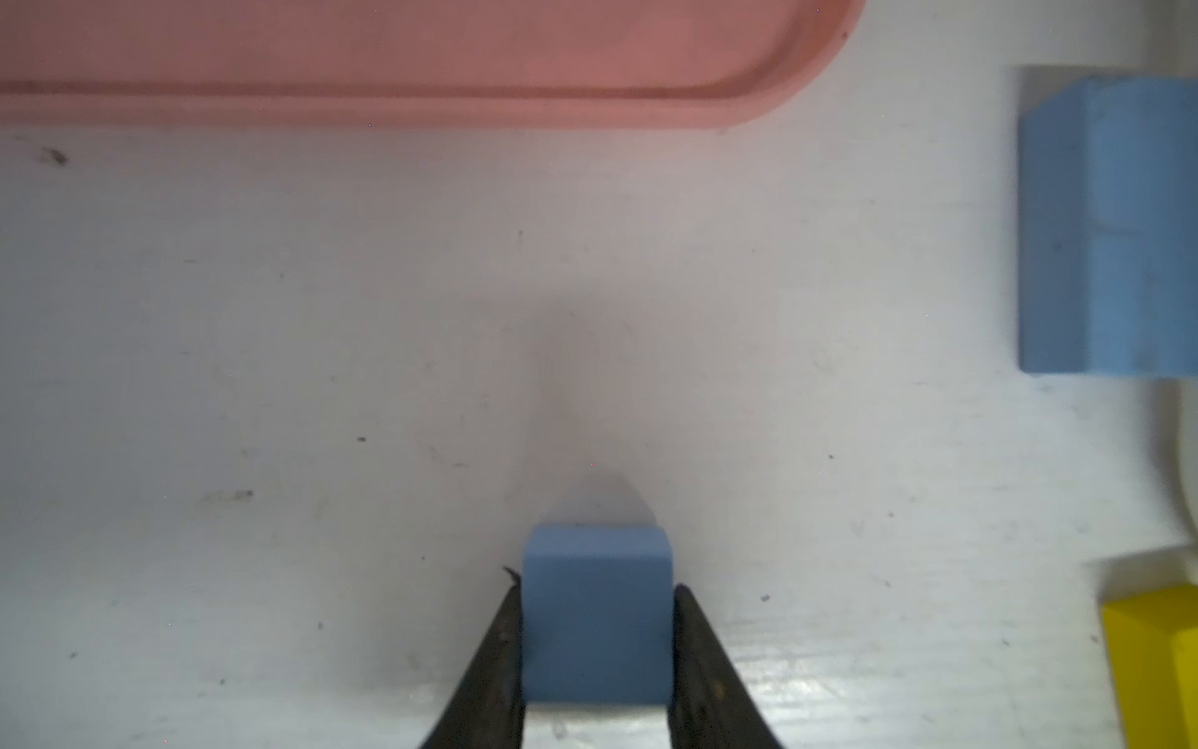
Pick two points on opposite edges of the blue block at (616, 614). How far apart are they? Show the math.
Physical size ≈ 2.9 cm
Edges: (522, 614), (672, 614)
Apparent size = 672 − 522 = 150 px
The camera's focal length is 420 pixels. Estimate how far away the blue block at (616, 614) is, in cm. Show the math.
Depth = focal length × physical size ÷ apparent size = 420 × 2.9 ÷ 150 = 8.1 cm
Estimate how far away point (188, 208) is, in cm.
9.9
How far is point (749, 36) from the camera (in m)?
0.098
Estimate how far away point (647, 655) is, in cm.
8.1
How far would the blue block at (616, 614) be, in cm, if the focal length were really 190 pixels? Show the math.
Depth = focal length × physical size ÷ apparent size = 190 × 2.9 ÷ 150 = 3.7 cm
